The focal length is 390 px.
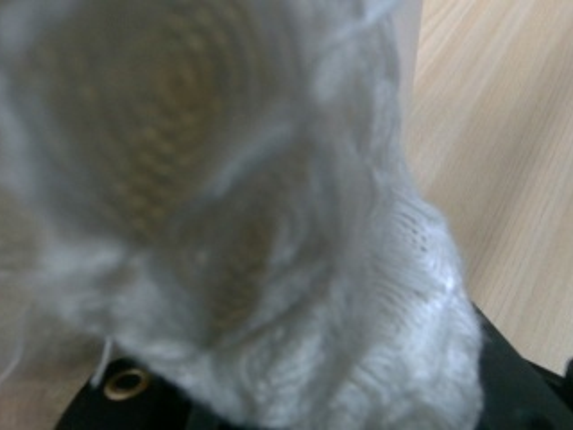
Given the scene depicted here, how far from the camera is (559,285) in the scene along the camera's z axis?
0.150 meters

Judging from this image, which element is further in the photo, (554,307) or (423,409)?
(554,307)

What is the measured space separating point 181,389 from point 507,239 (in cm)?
15.1

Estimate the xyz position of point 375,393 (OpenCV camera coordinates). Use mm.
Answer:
(14, 27, 59)

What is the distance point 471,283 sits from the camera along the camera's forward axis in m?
0.158

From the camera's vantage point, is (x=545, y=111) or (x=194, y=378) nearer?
(x=194, y=378)

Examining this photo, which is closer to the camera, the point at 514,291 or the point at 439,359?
the point at 439,359

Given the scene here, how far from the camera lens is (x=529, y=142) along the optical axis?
0.183 metres

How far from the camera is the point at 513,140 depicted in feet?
0.609

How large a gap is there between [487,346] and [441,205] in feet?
0.400

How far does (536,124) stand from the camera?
187 mm

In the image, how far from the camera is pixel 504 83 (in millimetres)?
204

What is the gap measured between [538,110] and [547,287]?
0.308ft

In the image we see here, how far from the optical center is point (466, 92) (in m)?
0.207

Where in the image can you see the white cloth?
(294,269)

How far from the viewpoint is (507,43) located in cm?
21.6

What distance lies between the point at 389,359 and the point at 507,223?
134 millimetres

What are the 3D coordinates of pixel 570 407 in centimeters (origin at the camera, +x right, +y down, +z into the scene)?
(4.5, 3.0, 5.9)
